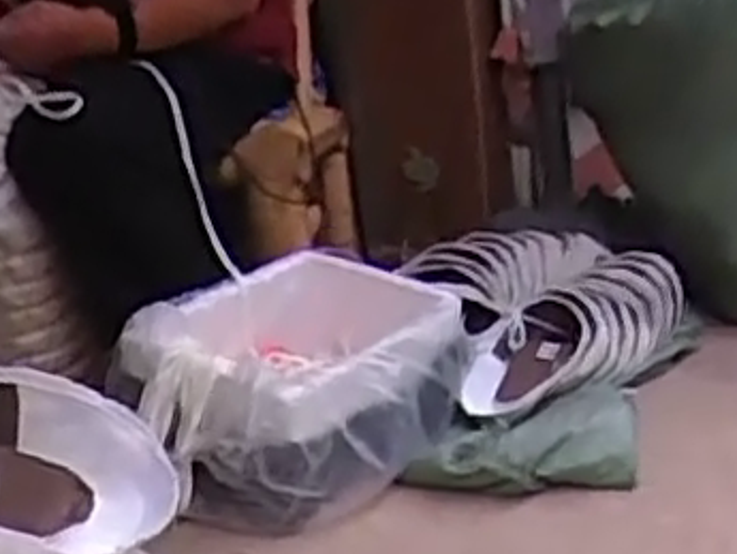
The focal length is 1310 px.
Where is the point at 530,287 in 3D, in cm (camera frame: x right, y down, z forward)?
(23.1, 1.5, 185.4)

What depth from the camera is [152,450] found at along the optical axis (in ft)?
3.001

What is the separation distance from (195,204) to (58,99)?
0.638 feet

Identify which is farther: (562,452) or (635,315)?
(635,315)

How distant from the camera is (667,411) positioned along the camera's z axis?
1.689 metres

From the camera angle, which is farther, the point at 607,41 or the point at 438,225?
the point at 438,225

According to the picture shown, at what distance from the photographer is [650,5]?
6.059 feet

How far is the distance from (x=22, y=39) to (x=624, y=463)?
82.8cm

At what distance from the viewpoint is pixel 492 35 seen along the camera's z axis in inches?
85.91

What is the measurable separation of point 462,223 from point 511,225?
32.1cm

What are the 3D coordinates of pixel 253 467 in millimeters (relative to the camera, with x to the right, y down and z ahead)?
(-116, 192, 1331)

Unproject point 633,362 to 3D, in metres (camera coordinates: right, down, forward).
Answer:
(0.350, 0.113, 1.714)

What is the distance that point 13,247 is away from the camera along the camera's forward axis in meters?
1.530

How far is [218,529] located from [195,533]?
25 mm

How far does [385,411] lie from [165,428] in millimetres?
237

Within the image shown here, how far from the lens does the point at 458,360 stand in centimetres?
161.1

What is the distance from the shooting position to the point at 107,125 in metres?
1.521

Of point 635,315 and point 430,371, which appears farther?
point 635,315

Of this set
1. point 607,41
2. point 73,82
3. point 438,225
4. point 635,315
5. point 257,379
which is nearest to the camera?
point 257,379

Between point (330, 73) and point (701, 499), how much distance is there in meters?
0.906

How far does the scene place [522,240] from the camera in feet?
6.342

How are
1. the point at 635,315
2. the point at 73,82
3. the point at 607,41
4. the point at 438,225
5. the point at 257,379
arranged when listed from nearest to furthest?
the point at 257,379 → the point at 73,82 → the point at 635,315 → the point at 607,41 → the point at 438,225

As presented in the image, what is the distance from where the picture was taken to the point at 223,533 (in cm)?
138.7
